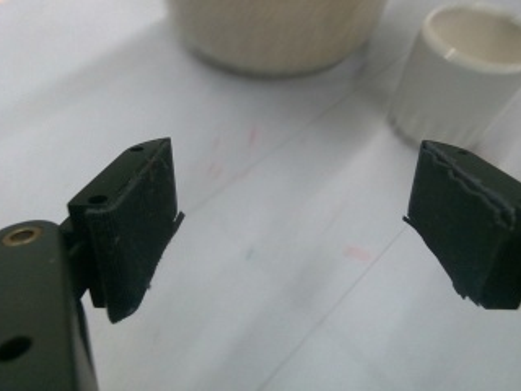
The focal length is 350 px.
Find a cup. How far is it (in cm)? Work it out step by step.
Position in the image: (469, 69)
Edges: (411, 54), (510, 100)
Size in the image = sqrt((510 - 411)^2 + (100 - 54)^2) = 109 px
Physical size ≈ 5.9 cm
Distance = focal length * physical size / size in the image = 350 * 5.9 / 109 = 18.9 cm
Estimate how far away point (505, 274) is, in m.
0.07
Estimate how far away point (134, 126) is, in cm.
24.0
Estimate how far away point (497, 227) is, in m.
0.07
